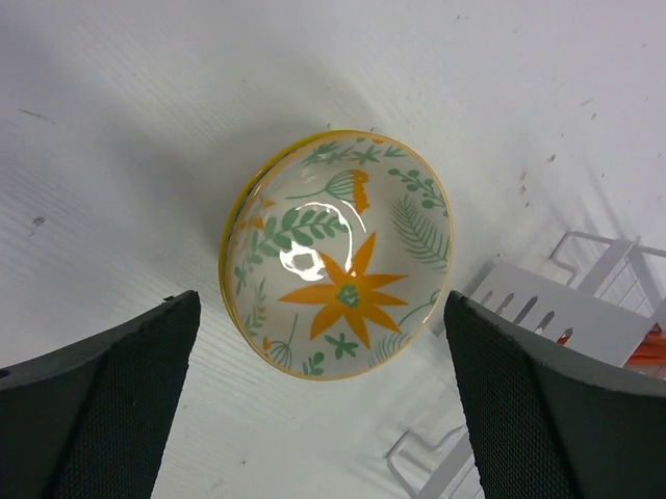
Input: Can you tell how far the cream bowl at (338, 255) is from the camera?
Output: Estimated at 24.2 cm.
Input: i need the depth for pixel (132, 289)
Output: Its depth is about 21.0 cm.
Input: Please tell me the depth of pixel (569, 158) as seen from the camera.
Output: It's roughly 32.4 cm from the lens.
Input: What distance is pixel (41, 207) from the camera at?
Output: Depth: 18.6 cm.
